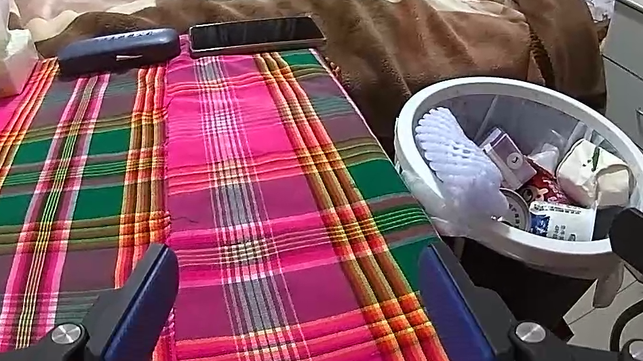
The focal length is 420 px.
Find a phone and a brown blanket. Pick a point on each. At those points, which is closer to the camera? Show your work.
Phone: pixel (297, 32), depth ≈ 49.4 cm
Brown blanket: pixel (414, 7), depth ≈ 74.7 cm
Compare the depths: 49.4 < 74.7
Answer: phone
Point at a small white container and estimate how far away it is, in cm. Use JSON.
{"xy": [470, 96], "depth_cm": 40.4}
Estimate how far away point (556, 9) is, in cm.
72.9
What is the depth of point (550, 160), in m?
0.38
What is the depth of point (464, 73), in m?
0.72
